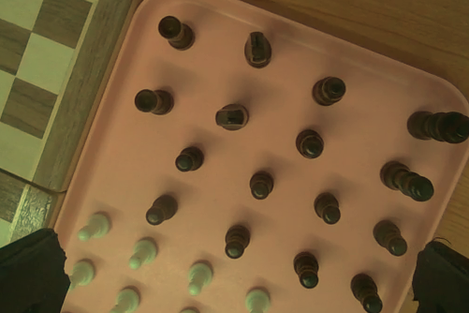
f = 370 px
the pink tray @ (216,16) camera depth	9.3 in
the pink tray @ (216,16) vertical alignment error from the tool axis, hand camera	Up 1.3 in
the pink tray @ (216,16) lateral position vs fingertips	Left 0.7 in
